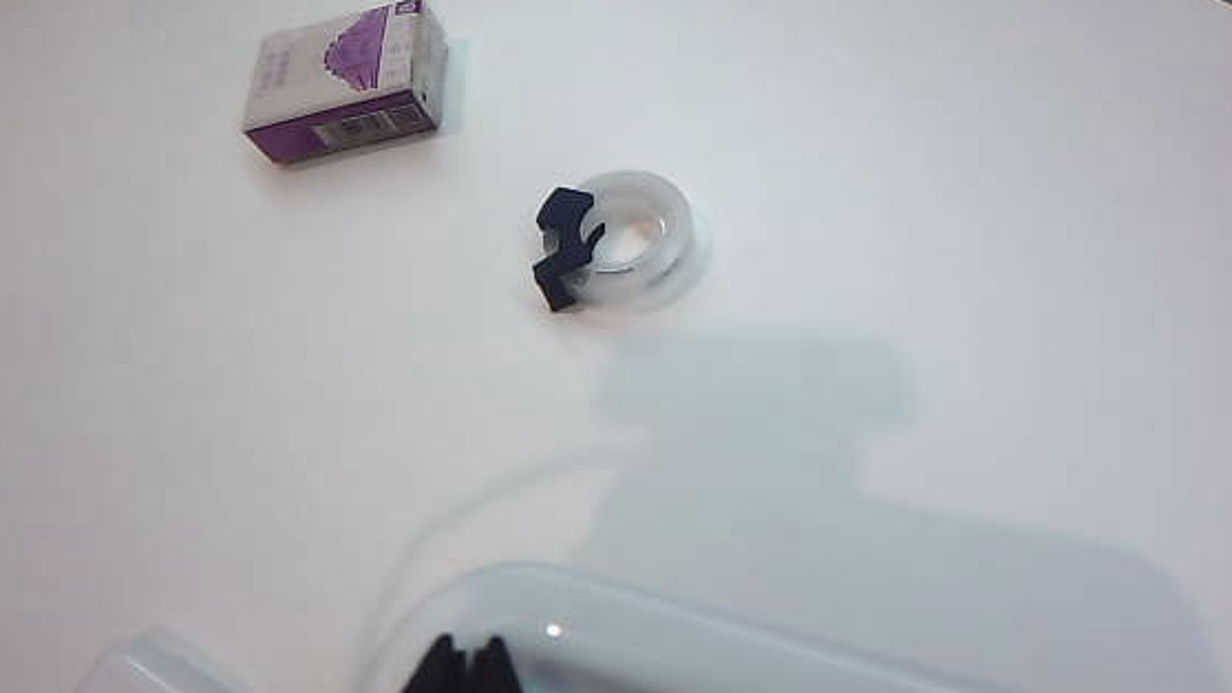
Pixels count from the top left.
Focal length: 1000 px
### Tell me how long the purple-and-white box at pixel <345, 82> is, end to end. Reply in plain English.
Estimated 8.2 centimetres.

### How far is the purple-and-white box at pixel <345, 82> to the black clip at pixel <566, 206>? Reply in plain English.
Approximately 11.7 centimetres.

